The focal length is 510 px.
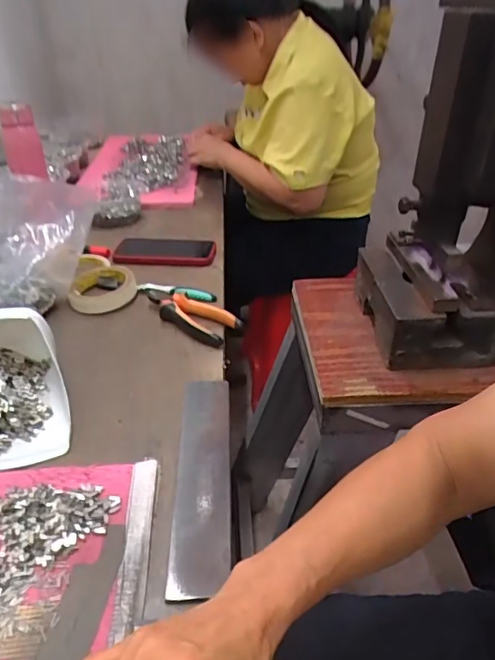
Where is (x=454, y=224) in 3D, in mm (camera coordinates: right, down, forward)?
(255, -131, 625)

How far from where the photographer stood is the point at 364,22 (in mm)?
1483

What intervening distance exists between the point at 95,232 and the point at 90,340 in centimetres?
36.1

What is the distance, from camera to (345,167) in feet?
3.720

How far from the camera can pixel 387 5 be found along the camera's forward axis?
1415mm

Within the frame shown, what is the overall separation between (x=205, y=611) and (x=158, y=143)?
1.369 meters

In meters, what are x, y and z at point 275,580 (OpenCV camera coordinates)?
(0.018, 0.162, 0.328)

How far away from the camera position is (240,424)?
1513 millimetres

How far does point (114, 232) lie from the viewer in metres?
0.967

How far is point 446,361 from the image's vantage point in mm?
654

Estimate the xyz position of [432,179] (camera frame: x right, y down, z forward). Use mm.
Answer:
(222, -180, 605)

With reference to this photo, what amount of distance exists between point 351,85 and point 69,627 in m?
1.087

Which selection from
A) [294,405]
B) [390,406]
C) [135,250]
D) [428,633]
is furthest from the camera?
[294,405]

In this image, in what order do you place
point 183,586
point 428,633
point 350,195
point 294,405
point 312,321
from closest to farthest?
point 183,586
point 428,633
point 312,321
point 294,405
point 350,195

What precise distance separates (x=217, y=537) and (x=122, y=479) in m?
0.105

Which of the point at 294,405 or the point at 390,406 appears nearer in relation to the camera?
the point at 390,406

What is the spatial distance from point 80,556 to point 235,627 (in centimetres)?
16.2

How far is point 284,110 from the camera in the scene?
1.072 m

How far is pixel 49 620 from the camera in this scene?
0.359 m

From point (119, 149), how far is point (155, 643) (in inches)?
54.77

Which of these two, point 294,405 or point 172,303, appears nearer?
point 172,303

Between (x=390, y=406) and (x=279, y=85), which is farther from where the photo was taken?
(x=279, y=85)

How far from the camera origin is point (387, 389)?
24.72 inches
